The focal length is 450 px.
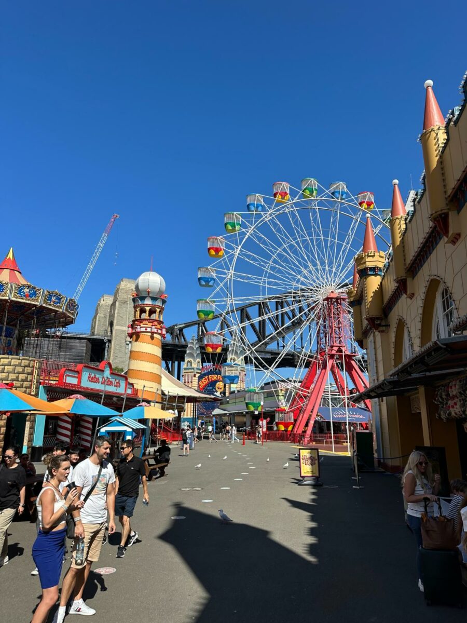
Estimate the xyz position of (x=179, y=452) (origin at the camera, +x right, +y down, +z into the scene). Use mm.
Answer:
(-3393, 8817, 28078)

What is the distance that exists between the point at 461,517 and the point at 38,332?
29085 mm

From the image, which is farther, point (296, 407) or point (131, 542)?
point (296, 407)

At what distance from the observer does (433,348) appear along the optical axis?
6285mm

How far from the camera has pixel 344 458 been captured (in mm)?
24516

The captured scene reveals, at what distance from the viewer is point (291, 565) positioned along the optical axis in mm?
6250

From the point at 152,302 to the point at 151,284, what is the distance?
4.34ft

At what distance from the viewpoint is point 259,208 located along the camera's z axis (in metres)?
30.0

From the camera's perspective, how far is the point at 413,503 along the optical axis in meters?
5.40

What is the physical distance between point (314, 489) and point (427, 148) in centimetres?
961

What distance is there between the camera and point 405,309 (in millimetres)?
14047

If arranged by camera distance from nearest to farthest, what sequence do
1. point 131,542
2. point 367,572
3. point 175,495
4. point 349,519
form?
point 367,572 → point 131,542 → point 349,519 → point 175,495

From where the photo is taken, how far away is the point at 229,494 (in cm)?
1214

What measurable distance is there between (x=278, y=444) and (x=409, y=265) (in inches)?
1091

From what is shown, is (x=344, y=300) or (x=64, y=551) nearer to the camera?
(x=64, y=551)

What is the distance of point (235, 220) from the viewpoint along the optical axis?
29.9 metres

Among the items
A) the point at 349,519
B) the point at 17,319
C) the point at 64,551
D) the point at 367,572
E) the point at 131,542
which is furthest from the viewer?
the point at 17,319

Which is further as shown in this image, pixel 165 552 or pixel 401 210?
pixel 401 210

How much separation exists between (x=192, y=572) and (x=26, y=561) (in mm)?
2522

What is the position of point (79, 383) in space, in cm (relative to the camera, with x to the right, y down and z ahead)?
(-787, 370, 2295)

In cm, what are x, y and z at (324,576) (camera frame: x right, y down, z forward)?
(117, 342, 580)

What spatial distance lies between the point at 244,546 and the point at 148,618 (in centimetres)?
284

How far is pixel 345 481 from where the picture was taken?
14.9 metres
